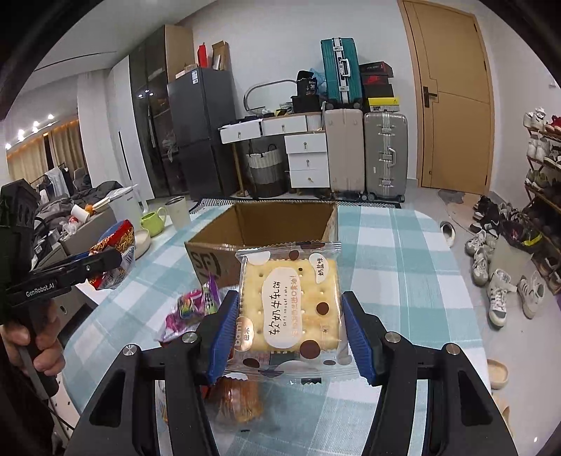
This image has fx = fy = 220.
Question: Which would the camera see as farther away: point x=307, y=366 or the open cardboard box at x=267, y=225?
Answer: the open cardboard box at x=267, y=225

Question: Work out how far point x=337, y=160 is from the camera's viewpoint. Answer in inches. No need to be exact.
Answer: 81 inches

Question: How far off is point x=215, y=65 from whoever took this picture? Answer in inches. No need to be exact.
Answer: 87 inches

